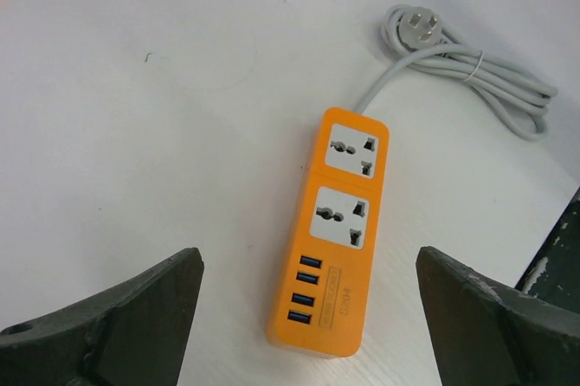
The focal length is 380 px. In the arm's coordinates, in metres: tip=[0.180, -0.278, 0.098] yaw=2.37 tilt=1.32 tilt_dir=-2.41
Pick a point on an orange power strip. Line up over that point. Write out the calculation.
Orange power strip: at (334, 234)
Spot straight below the gripper: (282, 288)
Gap right in the image ≈ 0.031 m
Gap up in the image ≈ 0.033 m
Image right, in the arm's axes = (cos(yaw), sin(yaw)) = (cos(2.37), sin(2.37)) = (-0.717, 0.697)
Image up, in the arm's axes = (-sin(yaw), cos(yaw)) = (-0.697, -0.717)
Move = gap right · image right + gap up · image up = 0.031 · (-0.717, 0.697) + 0.033 · (-0.697, -0.717) = (-0.045, -0.002) m
Target = tip + move = (0.180, -0.278) + (-0.045, -0.002) = (0.135, -0.280) m
Length of the move = √((-0.045)² + (-0.002)²) = 0.045 m
Lined up already (within 0.02 m)? 0.045 ≥ 0.02, so no
